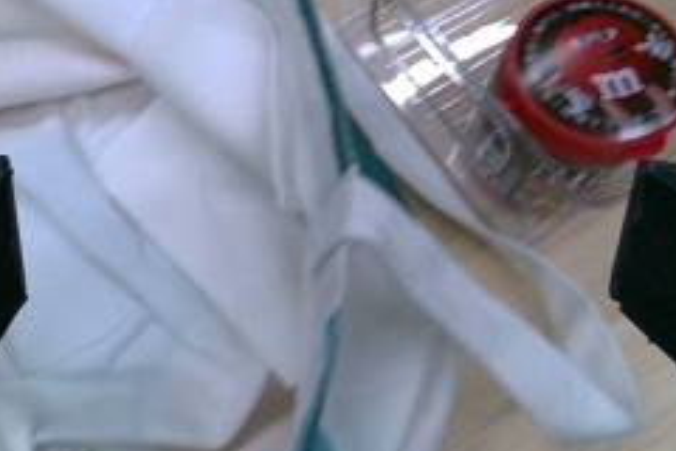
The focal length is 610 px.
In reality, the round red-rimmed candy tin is 2.5 inches wide.
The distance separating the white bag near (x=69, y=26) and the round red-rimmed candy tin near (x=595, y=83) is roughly 9.2 inches.
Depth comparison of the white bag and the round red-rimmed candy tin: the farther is the white bag.
